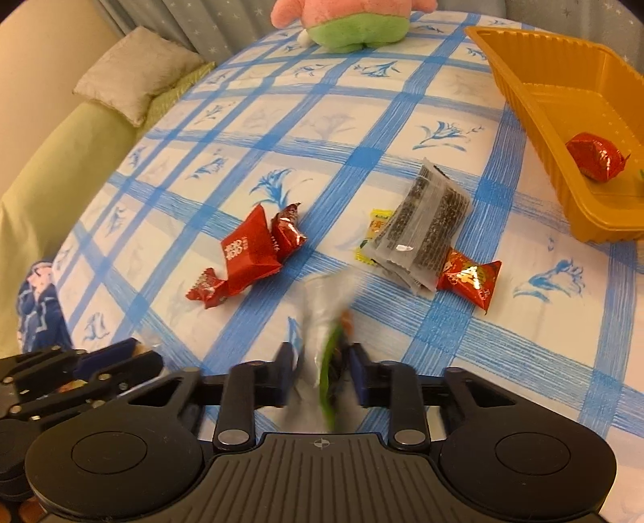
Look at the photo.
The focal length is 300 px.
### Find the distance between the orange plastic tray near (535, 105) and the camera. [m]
0.139 m.

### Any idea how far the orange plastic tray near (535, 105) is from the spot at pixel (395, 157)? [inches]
5.1 in.

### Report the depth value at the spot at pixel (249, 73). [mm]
440 mm.

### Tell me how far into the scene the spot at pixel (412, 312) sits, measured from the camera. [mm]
175 mm.

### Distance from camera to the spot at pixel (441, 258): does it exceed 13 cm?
Yes.

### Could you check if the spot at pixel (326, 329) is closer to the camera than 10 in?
Yes.

